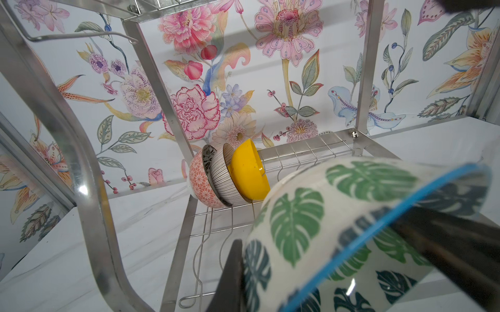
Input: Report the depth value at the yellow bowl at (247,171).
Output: 10.9 inches
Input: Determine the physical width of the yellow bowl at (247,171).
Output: 2.1 inches
